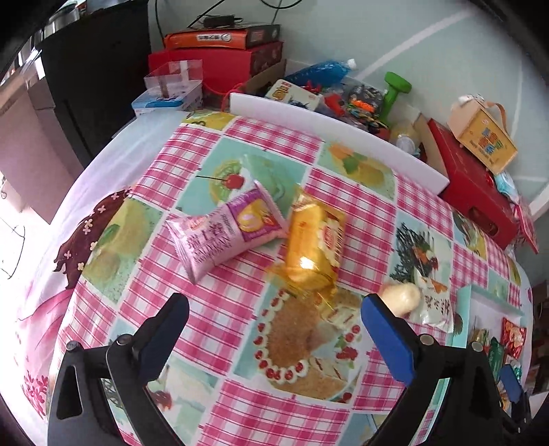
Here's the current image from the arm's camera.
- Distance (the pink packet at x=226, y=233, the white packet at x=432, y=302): 9 inches
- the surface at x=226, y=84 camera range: 15 inches
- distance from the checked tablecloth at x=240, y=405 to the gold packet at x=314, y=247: 6 inches
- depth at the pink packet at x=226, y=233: 7 inches
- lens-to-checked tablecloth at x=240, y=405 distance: 5 inches
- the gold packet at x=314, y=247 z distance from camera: 6 inches
